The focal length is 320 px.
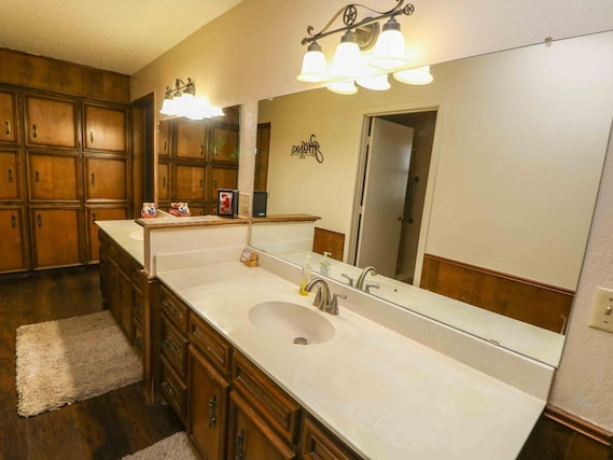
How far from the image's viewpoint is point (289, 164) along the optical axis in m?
1.87

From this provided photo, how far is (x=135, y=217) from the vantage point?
4102mm

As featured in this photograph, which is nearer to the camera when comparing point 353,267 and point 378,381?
point 378,381

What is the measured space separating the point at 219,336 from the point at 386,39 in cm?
126

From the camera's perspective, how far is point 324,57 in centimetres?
154

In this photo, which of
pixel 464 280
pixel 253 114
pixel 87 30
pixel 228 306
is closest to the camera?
pixel 464 280

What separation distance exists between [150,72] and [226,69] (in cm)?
170

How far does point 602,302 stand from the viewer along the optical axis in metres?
0.84

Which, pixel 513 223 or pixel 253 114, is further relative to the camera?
pixel 253 114

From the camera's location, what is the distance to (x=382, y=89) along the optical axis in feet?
4.43

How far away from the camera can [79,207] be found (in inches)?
153

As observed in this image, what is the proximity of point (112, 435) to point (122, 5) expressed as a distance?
8.57 feet

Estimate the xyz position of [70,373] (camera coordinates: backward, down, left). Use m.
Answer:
(-2.12, 0.94, 1.55)

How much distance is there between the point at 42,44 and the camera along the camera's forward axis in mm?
3054

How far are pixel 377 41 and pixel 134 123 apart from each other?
144 inches

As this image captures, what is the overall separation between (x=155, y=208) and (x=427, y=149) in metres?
2.55

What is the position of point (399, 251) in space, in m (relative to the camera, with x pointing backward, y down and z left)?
(-1.36, 0.09, -0.39)

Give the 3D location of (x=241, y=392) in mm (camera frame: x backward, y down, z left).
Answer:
(-1136, 573, 227)

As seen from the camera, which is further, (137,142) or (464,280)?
(137,142)

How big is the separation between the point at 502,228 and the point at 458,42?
64 cm

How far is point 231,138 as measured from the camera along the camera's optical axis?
2227mm

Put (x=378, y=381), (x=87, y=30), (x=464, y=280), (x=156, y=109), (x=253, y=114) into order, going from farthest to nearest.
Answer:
(x=156, y=109) → (x=87, y=30) → (x=253, y=114) → (x=464, y=280) → (x=378, y=381)

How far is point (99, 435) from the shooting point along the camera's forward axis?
168 cm
